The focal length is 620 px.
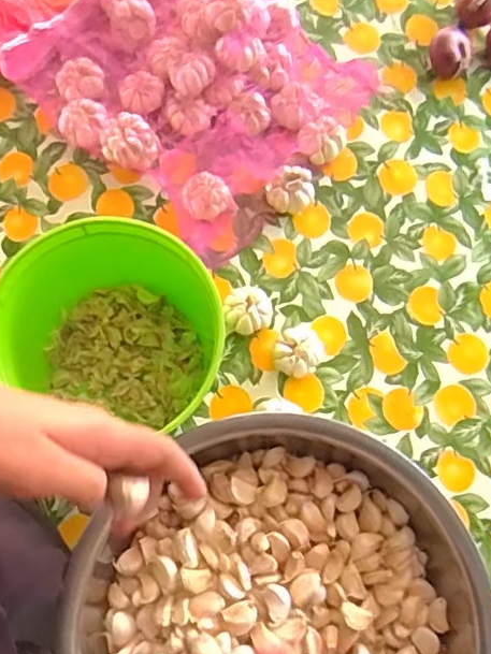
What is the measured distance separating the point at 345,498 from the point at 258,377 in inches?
6.73

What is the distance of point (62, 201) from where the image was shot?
756mm

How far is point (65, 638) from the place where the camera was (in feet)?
1.656

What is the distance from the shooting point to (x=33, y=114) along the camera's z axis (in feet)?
2.559

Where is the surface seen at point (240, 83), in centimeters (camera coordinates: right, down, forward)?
(-0.7, -29.6, 76.4)

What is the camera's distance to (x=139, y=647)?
0.563 m

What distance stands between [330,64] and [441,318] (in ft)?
1.142

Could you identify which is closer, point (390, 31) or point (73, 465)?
point (73, 465)

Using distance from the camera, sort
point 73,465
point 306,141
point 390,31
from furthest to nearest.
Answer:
1. point 390,31
2. point 306,141
3. point 73,465

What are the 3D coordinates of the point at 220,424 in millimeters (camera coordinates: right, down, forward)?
(-23, 91, 579)

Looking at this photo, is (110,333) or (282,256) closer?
(110,333)

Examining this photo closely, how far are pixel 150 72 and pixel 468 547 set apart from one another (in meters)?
0.650

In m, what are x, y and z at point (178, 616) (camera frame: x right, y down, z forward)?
(-0.061, 0.263, 0.561)

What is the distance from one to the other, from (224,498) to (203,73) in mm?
486

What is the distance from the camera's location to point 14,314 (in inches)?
23.71

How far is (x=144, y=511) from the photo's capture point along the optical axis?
15.35 inches

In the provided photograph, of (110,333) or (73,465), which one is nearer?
(73,465)

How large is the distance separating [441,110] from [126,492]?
0.675m

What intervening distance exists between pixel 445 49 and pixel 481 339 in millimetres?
371

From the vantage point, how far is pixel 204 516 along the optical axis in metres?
0.596

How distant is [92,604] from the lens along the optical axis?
23.32 inches

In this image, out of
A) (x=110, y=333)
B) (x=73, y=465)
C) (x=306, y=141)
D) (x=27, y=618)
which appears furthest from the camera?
(x=306, y=141)

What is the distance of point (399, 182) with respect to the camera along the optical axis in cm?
79.1
